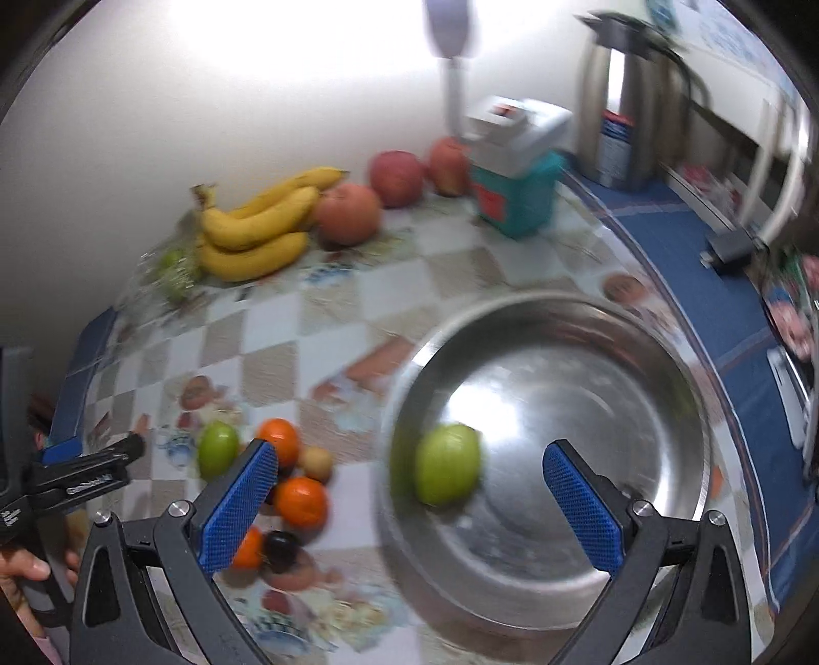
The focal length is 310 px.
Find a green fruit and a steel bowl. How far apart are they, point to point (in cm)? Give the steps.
Green fruit: pixel (448, 462), depth ~ 17.1 cm
Steel bowl: pixel (563, 307), depth ~ 21.3 cm
Offset in the image plane ~ 13.4 cm
Depth offset = 21.3 - 17.1 = 4.2 cm
Total distance = sqrt(offset in the image plane**2 + depth offset**2) = sqrt(13.4**2 + 4.2**2) = 14.0 cm
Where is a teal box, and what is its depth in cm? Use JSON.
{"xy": [517, 194], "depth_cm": 24.9}
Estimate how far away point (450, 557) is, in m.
0.163
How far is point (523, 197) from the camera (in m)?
0.252
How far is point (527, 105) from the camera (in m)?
0.215
